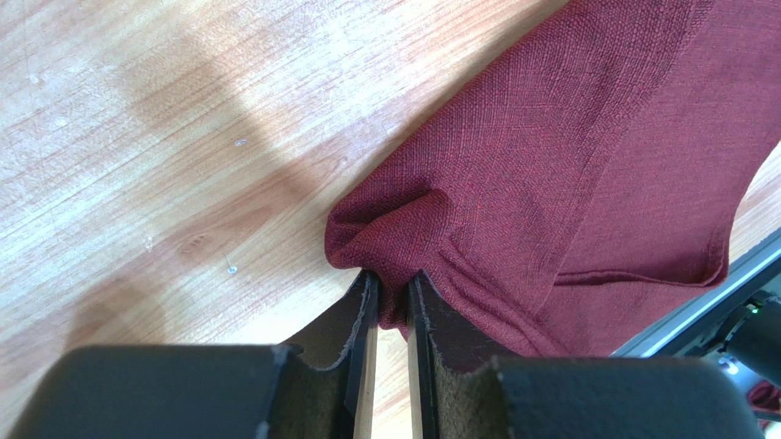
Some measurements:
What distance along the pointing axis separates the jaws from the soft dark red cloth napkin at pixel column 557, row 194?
Approx. 4.1 cm.
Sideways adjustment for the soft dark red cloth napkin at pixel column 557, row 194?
Right 7.2 cm.
